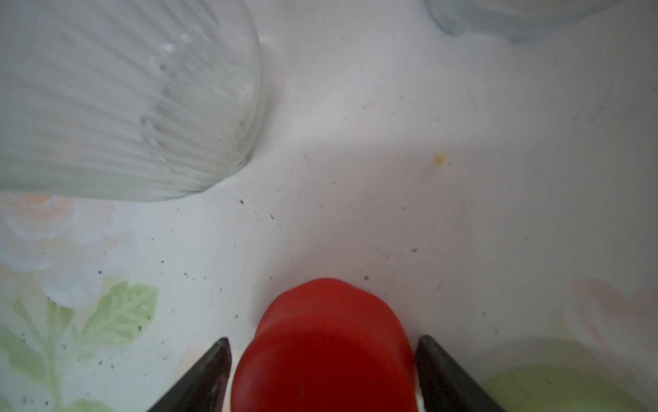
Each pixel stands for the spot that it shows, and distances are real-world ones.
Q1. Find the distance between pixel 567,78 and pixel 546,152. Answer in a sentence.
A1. A string stretched from pixel 567,78 to pixel 546,152 would measure 0.027 metres.

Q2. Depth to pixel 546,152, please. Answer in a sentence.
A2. The estimated depth of pixel 546,152 from the camera is 0.090 metres.

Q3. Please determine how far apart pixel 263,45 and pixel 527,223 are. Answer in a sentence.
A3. Measured in 3D, the distance from pixel 263,45 to pixel 527,223 is 0.135 metres.

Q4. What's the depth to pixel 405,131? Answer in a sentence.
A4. The estimated depth of pixel 405,131 from the camera is 0.098 metres.

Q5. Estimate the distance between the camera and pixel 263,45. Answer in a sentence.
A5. The distance from the camera to pixel 263,45 is 0.108 metres.

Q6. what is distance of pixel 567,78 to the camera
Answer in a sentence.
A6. Pixel 567,78 has a depth from the camera of 0.088 metres.

